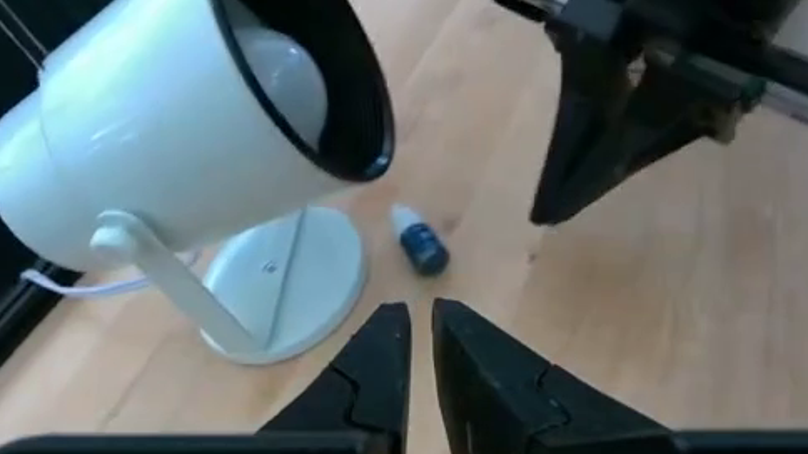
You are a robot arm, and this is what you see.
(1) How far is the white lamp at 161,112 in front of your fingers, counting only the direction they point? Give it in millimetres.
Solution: 78
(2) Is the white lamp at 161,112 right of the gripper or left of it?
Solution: left
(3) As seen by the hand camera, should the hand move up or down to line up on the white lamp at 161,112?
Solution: up
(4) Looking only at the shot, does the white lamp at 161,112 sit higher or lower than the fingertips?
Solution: higher
